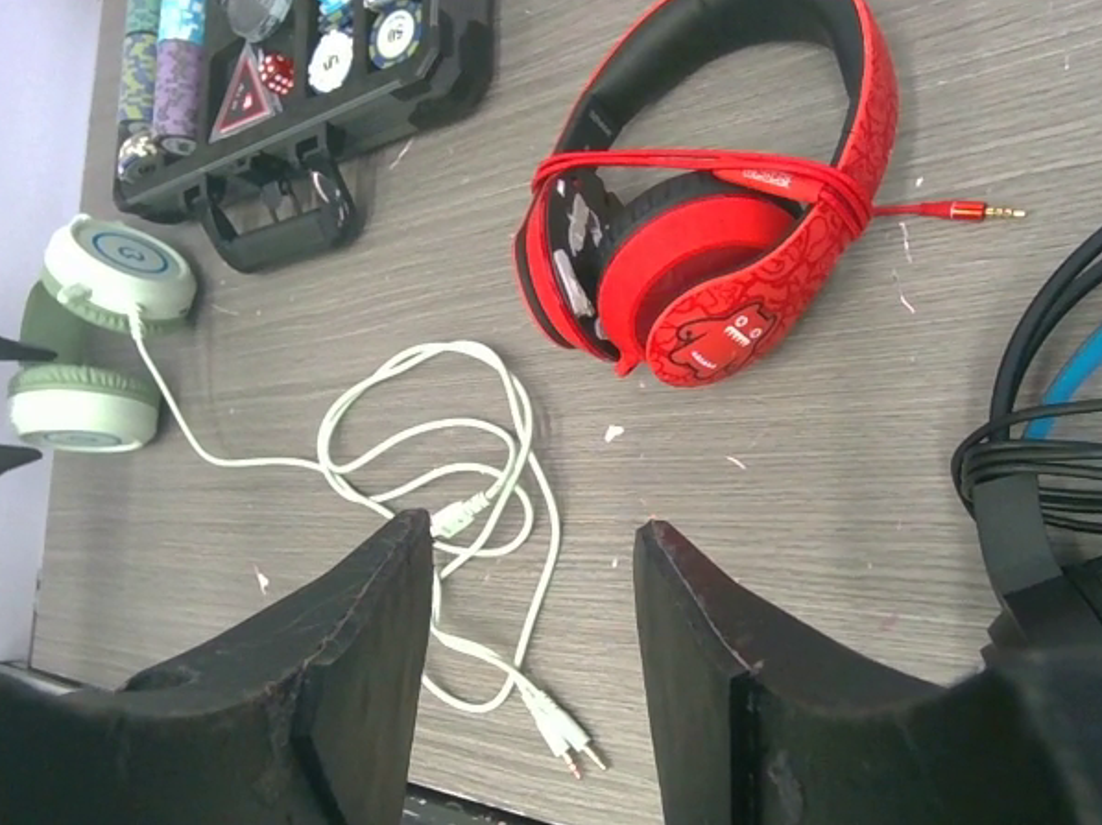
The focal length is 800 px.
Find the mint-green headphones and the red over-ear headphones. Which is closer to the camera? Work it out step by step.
Mint-green headphones: pixel (85, 410), depth ≈ 55.5 cm
Red over-ear headphones: pixel (672, 277), depth ≈ 29.9 cm
Compare the depths: 29.9 < 55.5
Closer to the camera: red over-ear headphones
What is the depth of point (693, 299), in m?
0.29
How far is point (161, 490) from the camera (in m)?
0.62
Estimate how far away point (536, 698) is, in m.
0.39
